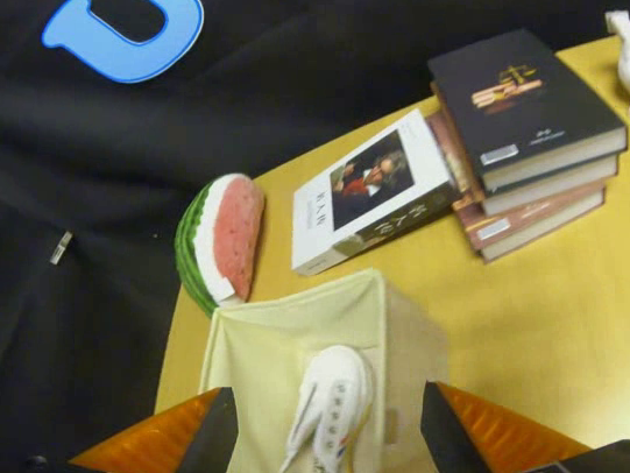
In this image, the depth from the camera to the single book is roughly 49 centimeters.
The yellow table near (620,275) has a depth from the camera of 31 centimeters.
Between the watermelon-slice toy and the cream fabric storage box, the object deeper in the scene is the watermelon-slice toy.
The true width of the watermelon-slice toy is 13 centimeters.
